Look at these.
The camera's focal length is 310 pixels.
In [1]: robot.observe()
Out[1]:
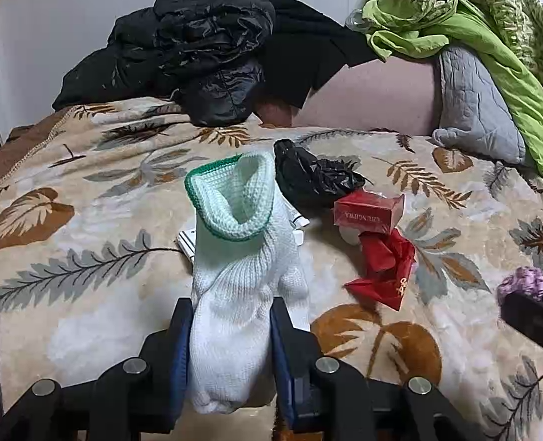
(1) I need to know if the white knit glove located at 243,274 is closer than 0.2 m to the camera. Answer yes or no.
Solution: yes
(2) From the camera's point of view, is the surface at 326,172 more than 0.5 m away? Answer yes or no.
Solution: no
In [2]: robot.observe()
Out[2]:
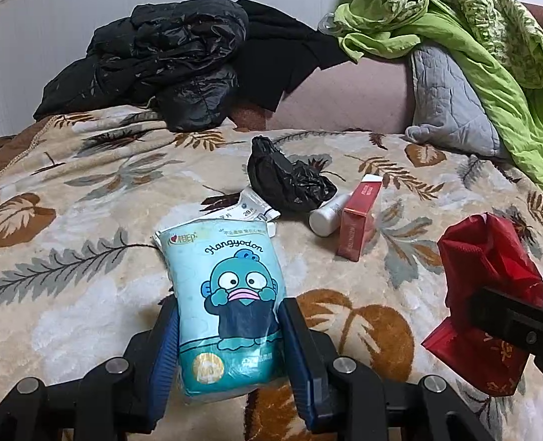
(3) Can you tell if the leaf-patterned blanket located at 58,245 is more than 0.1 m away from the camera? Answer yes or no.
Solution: yes
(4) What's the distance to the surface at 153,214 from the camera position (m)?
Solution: 0.309
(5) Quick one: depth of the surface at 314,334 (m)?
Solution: 0.098
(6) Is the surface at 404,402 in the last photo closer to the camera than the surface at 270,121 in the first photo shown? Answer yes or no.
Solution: yes
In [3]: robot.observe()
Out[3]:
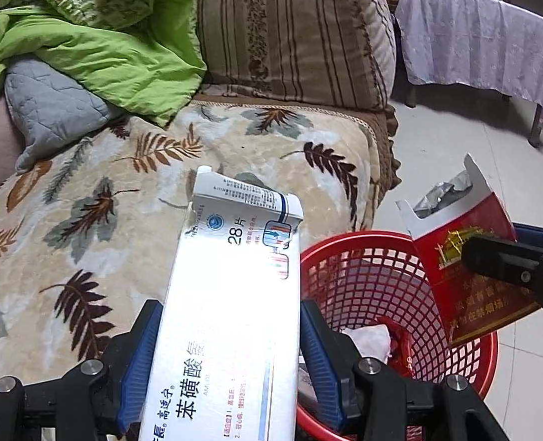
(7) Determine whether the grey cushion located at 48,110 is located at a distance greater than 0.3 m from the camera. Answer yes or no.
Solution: yes
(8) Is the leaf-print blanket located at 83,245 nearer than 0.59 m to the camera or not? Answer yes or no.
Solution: yes
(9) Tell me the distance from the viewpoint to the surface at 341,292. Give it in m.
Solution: 0.333
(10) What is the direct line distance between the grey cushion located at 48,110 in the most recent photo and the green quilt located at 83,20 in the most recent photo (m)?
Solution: 0.280
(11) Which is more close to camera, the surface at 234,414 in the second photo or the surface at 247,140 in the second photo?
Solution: surface at 234,414 in the second photo
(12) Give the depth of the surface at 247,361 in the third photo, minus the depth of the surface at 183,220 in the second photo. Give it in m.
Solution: -0.225
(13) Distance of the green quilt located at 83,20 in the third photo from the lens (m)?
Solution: 0.550
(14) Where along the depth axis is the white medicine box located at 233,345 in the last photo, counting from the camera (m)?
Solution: 0.098
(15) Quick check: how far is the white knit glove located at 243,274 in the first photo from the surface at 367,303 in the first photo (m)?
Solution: 0.176
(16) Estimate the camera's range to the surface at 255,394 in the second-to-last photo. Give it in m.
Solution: 0.168
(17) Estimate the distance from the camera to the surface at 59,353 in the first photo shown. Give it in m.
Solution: 0.168
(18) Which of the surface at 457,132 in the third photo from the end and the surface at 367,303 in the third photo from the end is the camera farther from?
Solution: surface at 457,132 in the third photo from the end
